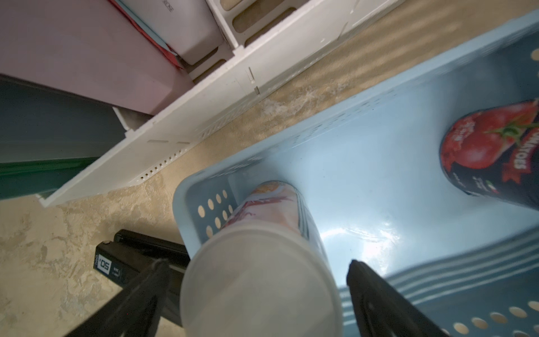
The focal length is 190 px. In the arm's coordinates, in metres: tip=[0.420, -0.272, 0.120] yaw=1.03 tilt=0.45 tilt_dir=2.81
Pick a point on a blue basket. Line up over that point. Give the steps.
Blue basket: at (394, 216)
Spot straight below the gripper: (271, 213)
Offset right in the image ≈ 0.115 m
Offset up in the image ≈ 0.000 m
Image right, in the arm's axes = (cos(yaw), sin(yaw)) = (cos(1.03), sin(1.03)) = (0.515, 0.857)
Image up, in the arm's axes = (-sin(yaw), cos(yaw)) = (-0.857, 0.515)
Move = offset right · image right + offset up · image up = 0.115 · (0.515, 0.857) + 0.000 · (-0.857, 0.515) = (0.059, 0.099) m
New position = tip + move = (0.420, -0.272) + (0.059, 0.099) = (0.479, -0.173) m
Length of the move = √(0.059² + 0.099²) = 0.115 m
Already lined up (within 0.02 m)? 0.115 ≥ 0.02, so no
